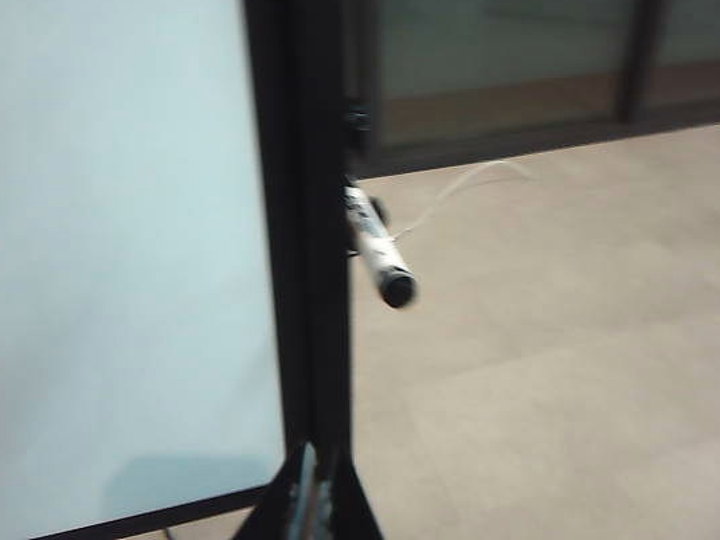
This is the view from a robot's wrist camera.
<question>Would you say the marker pen at pixel <375, 246> is less than 0.079 m from the gripper's fingertips? Format: JSON</question>
<answer>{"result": false}</answer>
